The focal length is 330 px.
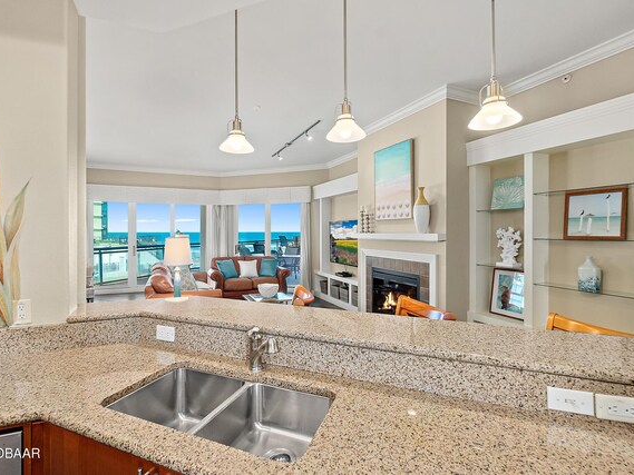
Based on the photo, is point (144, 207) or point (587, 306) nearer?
point (587, 306)

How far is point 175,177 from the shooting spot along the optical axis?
293 inches

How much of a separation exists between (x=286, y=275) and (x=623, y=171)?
17.5 ft

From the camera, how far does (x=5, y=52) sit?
147cm

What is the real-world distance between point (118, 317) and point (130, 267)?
6390 mm

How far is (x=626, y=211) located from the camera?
100 inches

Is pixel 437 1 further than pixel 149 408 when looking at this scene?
Yes

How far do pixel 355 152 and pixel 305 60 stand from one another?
322 cm

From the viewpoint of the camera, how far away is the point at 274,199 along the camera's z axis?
24.2 feet

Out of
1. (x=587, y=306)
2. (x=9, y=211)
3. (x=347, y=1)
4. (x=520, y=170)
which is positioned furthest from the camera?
(x=520, y=170)

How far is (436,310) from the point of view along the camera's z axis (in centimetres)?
209

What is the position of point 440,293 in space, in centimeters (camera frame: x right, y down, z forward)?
(129, 59, 354)

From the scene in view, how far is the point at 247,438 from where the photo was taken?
4.24 feet

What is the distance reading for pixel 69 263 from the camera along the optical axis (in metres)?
1.60

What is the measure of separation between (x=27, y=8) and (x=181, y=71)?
1.64 meters

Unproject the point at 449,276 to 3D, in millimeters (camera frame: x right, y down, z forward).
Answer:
(1364, 404, 3483)

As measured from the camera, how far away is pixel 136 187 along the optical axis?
7.09 metres

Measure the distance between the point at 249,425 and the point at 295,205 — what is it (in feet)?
21.0

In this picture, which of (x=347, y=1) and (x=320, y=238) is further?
(x=320, y=238)

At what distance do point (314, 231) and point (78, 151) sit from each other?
18.5 feet

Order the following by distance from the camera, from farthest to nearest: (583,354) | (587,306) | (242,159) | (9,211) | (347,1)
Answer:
(242,159) → (587,306) → (347,1) → (9,211) → (583,354)

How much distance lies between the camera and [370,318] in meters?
1.59

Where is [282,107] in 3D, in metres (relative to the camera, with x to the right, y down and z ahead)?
(-0.42, -1.55, 3.96)
